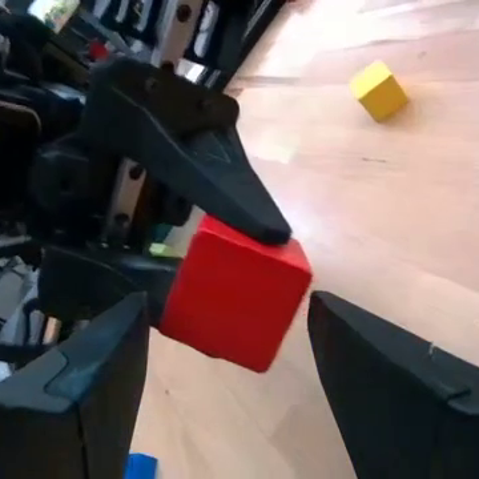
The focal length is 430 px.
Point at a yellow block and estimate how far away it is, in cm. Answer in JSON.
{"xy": [378, 92], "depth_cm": 33.1}
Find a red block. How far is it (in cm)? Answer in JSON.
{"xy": [242, 281], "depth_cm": 10.3}
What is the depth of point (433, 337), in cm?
23.3
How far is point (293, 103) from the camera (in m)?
0.473
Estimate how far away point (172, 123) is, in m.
0.151
